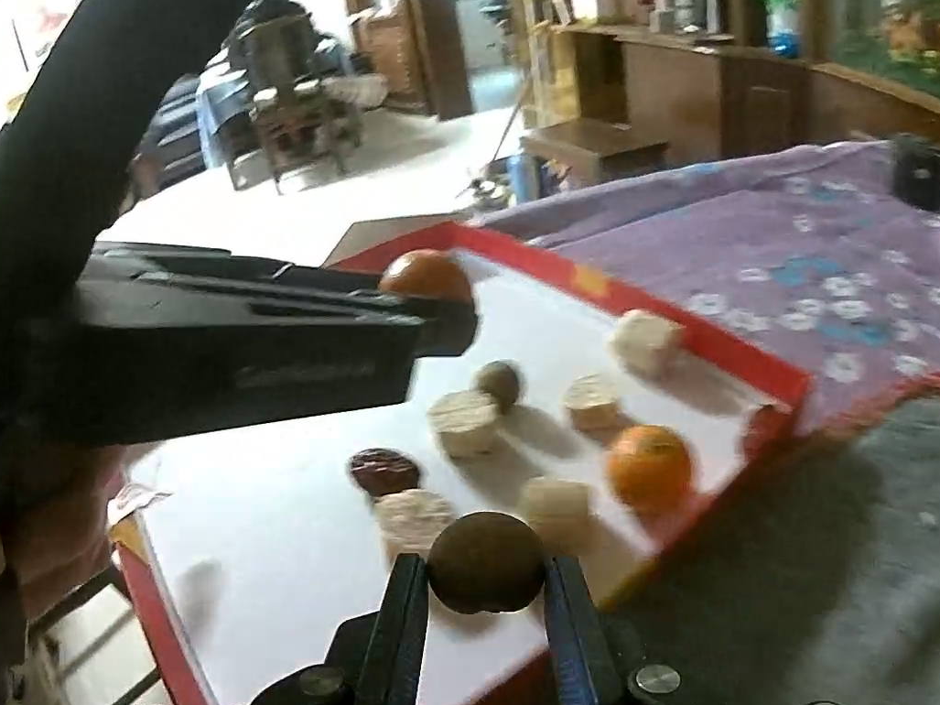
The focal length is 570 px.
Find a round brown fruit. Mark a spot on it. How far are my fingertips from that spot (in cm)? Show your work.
Where the fingertips would meet: pixel (481, 586), depth ≈ 12.9 cm
Round brown fruit: pixel (486, 577), depth ≈ 11.5 cm
Forward = object depth − fingertip depth = 11.5 − 12.9 = -1.4 cm
Right of the fingertips ≈ 0.1 cm
Down from the fingertips ≈ -0.6 cm
Straight-line distance = √(forward² + right² + down²) = √((-1.4)² + 0.1² + (-0.6)²) = 1.5 cm
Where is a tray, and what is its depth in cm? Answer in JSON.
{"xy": [709, 348], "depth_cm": 24.9}
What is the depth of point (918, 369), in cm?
24.1
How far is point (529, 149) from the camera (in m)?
1.528
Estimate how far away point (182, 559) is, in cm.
20.5
